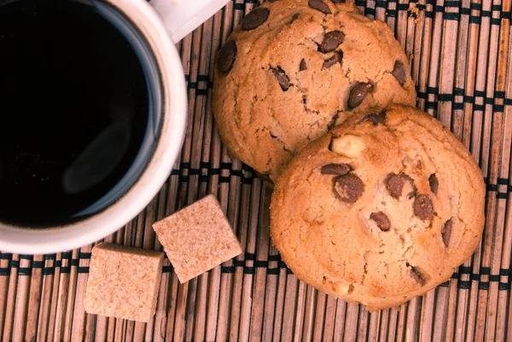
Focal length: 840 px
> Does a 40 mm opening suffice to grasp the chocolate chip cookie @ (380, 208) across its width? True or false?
false
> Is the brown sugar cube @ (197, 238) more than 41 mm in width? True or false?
false
